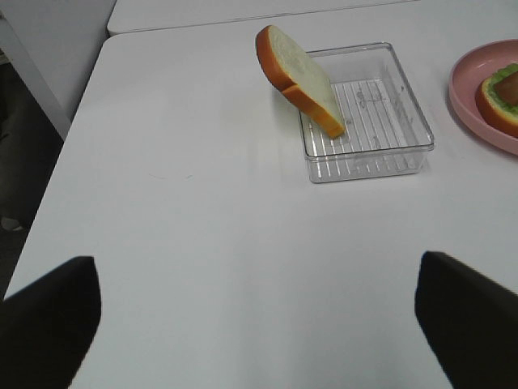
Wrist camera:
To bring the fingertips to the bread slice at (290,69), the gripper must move 1.6 inches to the right, 1.1 inches up and 13.5 inches forward.
